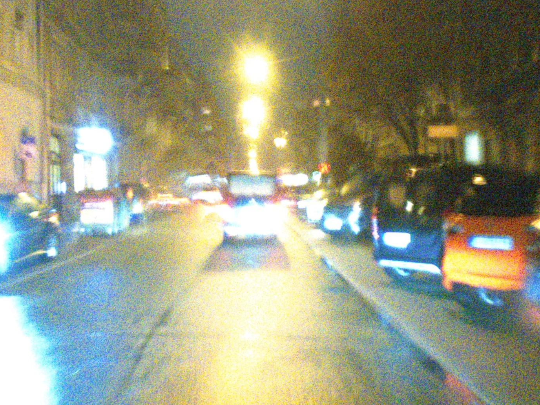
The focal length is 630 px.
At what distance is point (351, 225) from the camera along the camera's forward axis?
18.3 m

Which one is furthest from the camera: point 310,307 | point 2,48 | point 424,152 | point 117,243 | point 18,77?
point 18,77

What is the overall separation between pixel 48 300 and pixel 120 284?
1.55m

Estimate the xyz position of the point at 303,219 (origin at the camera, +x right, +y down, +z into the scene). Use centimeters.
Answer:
(133, 63, 2488)

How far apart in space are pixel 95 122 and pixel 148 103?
16003 millimetres

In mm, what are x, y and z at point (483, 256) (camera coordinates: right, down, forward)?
(2451, 590, 7330)

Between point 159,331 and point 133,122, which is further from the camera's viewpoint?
point 133,122

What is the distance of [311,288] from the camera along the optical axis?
400 inches

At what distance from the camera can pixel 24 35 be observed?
2297cm

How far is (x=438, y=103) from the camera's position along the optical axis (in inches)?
730

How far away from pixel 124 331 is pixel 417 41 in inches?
631

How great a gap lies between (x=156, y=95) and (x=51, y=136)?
24540 millimetres

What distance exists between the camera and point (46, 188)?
2425cm

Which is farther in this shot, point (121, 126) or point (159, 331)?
point (121, 126)

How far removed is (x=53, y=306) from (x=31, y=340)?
1.81 meters

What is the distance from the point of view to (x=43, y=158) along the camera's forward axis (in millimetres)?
21019

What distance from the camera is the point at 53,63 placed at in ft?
83.1

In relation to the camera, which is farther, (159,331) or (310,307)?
(310,307)

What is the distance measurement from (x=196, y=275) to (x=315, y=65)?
2140 cm

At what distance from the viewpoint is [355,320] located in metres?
7.74

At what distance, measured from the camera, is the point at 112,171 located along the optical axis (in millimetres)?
36167

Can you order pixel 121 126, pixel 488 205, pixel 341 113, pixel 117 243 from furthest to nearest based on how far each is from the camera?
pixel 121 126 → pixel 341 113 → pixel 117 243 → pixel 488 205

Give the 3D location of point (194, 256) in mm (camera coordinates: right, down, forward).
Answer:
(-1725, 1170, 14577)
